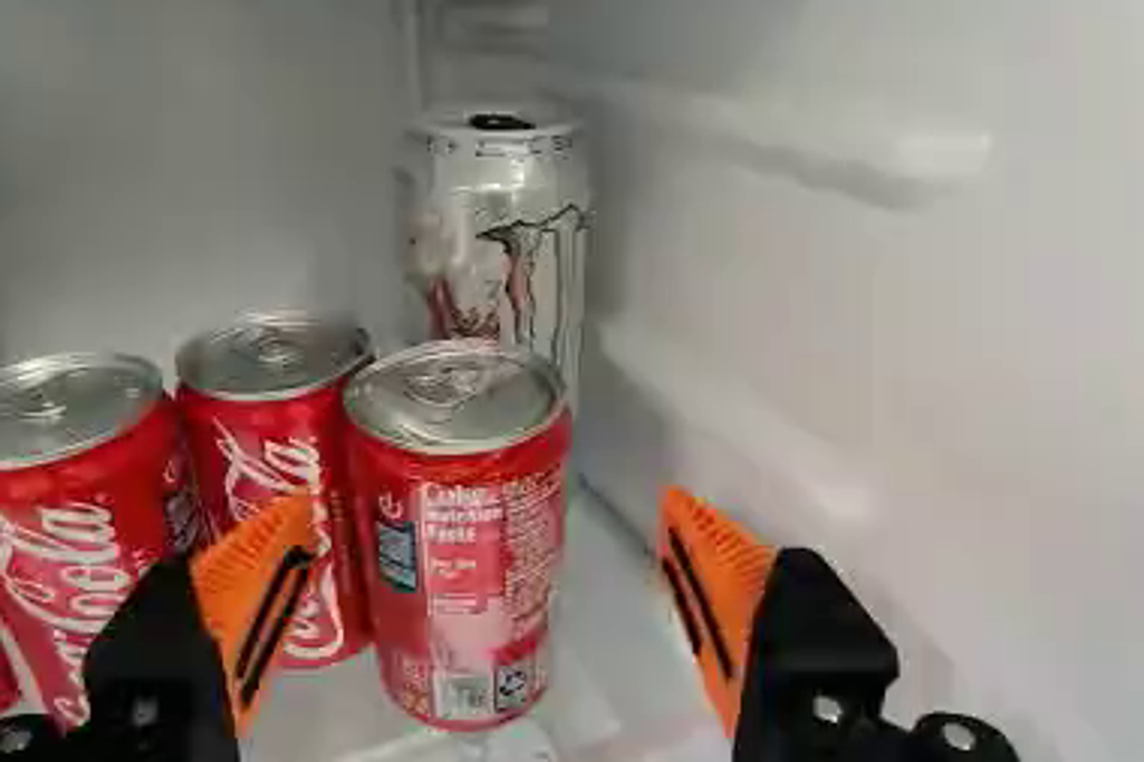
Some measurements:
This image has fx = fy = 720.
Whats the length of the red drink can near [459, 549]
(Unit: mm)
110 millimeters
I'm curious how wide the red drink can near [459, 549] is. (Unit: mm)
54 millimeters
Which is nearer to the camera, would you say: the red drink can near [459, 549] or the silver can near [504, 248]?
The red drink can
how far is the silver can near [504, 248] from the red drink can near [459, 549] in real life
(Unit: mm)
92 millimeters
